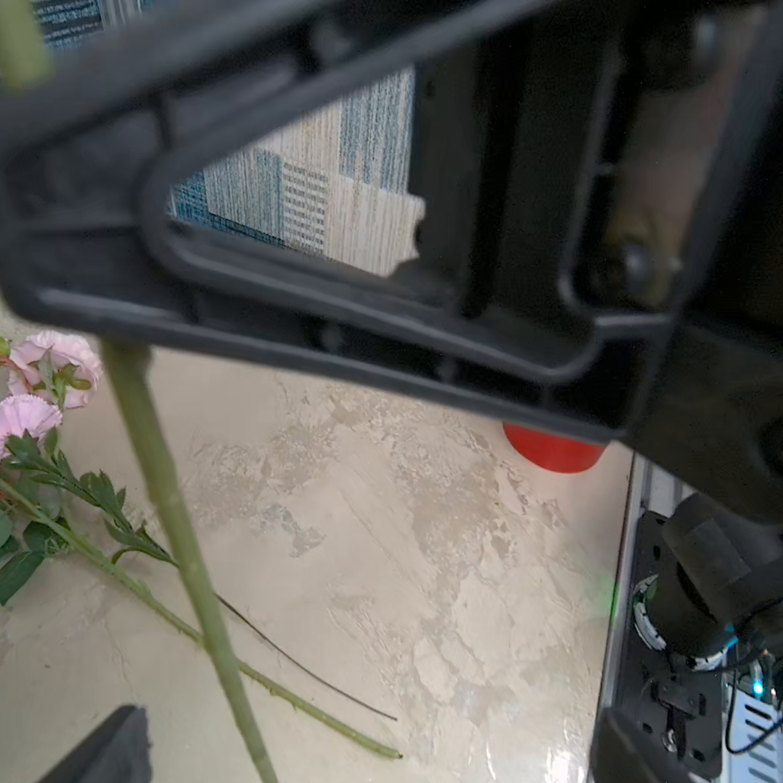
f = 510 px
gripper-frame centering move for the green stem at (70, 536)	left by 23.5 centimetres and down by 15.1 centimetres
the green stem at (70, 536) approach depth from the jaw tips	26.2 centimetres
